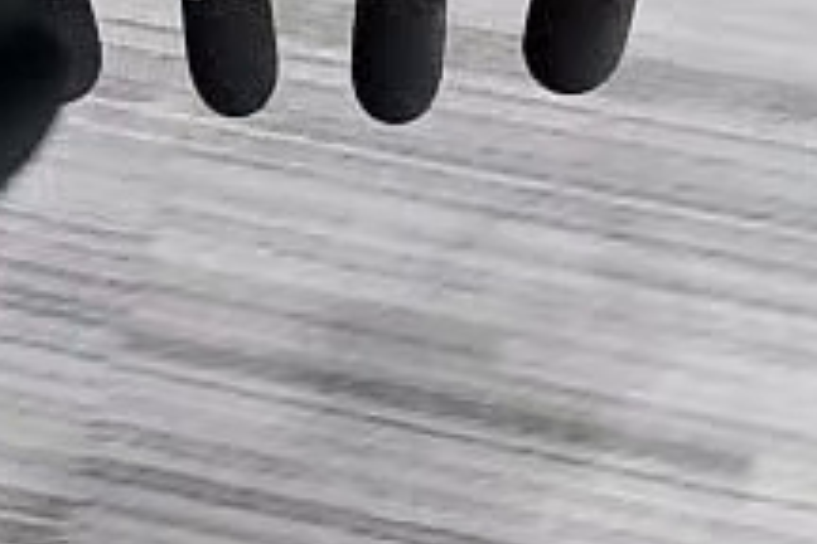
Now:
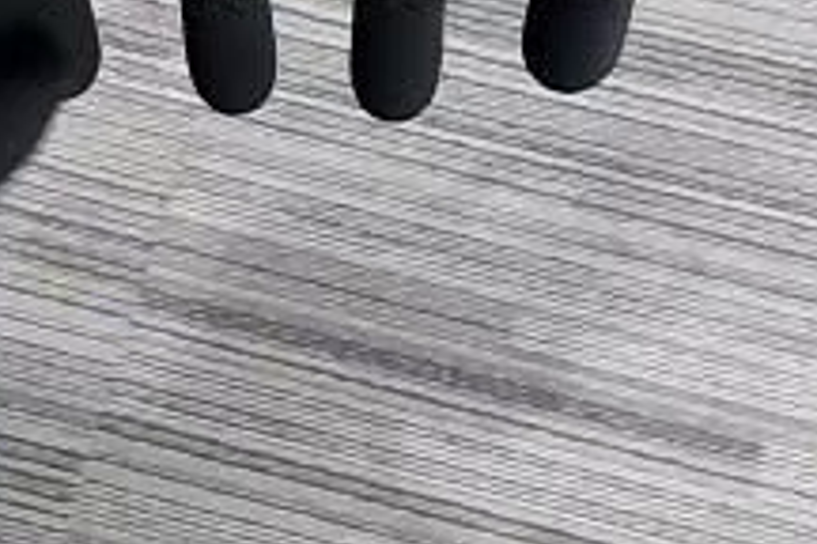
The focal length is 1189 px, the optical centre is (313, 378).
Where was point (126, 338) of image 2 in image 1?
[113, 381]
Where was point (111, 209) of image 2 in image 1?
[94, 254]
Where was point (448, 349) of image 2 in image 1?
[435, 377]
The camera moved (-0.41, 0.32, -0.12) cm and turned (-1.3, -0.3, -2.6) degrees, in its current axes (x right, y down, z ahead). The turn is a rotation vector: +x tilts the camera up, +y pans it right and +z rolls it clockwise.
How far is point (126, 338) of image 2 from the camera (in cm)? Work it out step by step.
In image 1: (113, 381)
Lens distortion: small
With the camera's turn undone = (113, 381) rotated by (1.3, 0.3, 2.6) degrees = (120, 345)
Disparity in y = 345 − 338 = 7 px, too small to triangulate
Depth by eye ≈ 60.3 cm
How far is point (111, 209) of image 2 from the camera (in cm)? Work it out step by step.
In image 1: (94, 254)
Lens distortion: small
With the camera's turn undone = (94, 254) rotated by (1.3, 0.3, 2.6) degrees = (106, 217)
Disparity in y = 217 − 209 = 8 px, too small to triangulate
Depth by eye ≈ 61.9 cm
